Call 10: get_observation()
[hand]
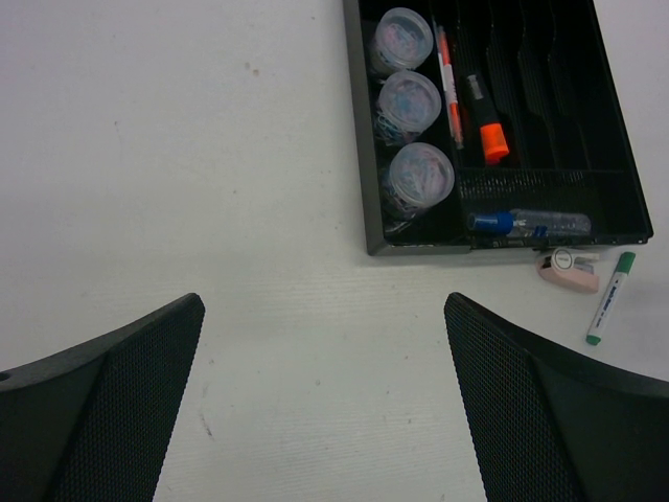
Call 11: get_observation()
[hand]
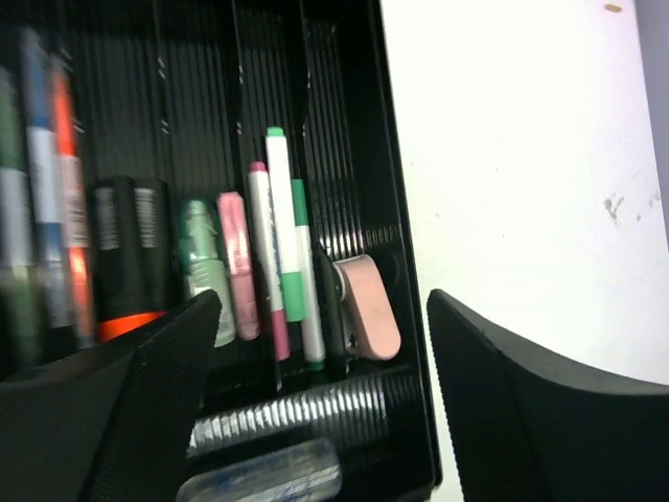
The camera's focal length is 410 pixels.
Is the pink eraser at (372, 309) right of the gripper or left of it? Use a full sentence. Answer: Relative to the gripper, the pink eraser at (372, 309) is on the right.
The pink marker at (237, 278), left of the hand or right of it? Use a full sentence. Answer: In the photo, the pink marker at (237, 278) is found to the left of the gripper.
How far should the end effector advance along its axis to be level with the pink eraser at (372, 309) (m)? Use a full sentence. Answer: The pink eraser at (372, 309) lies ahead of the gripper tips, along the gripper axis, by 0.059 m.
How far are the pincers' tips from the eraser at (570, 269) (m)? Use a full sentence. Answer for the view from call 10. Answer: From the fingertips, the distance to the eraser at (570, 269) comes to 0.362 m.
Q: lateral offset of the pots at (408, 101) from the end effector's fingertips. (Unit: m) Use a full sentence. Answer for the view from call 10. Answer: The sideways correction needed to align the end effector with the pots at (408, 101) is 0.074 m right.
